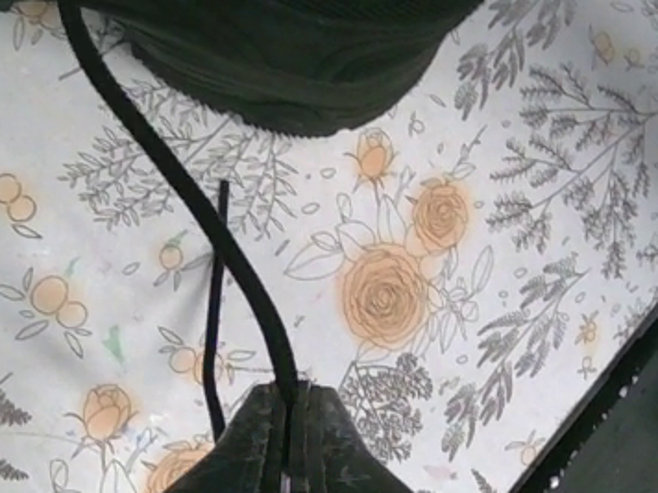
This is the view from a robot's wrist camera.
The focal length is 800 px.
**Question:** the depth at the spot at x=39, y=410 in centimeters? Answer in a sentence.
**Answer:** It's about 25.7 centimetres away.

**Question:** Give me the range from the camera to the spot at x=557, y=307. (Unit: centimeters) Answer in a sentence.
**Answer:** It's roughly 36.0 centimetres from the lens.

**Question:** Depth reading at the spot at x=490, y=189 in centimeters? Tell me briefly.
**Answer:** 34.4 centimetres from the camera.

